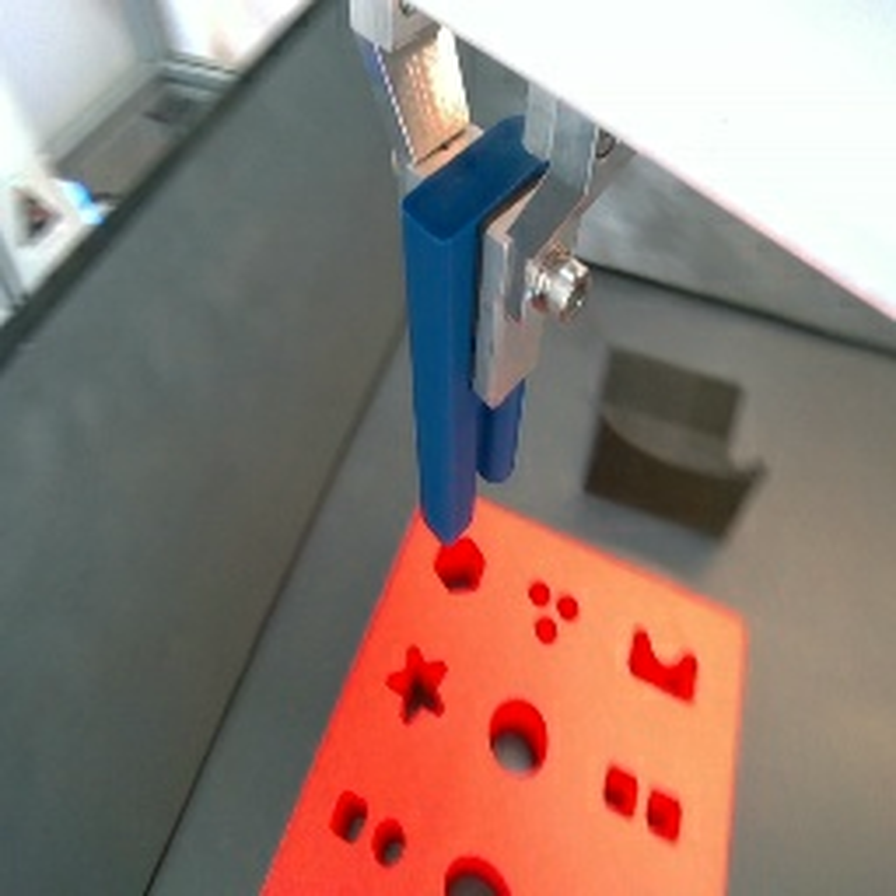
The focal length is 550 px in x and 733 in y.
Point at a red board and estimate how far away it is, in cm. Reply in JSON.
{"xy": [523, 708], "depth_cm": 34.8}
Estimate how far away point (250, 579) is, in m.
0.414
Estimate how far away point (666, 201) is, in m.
0.577
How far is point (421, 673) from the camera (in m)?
0.365
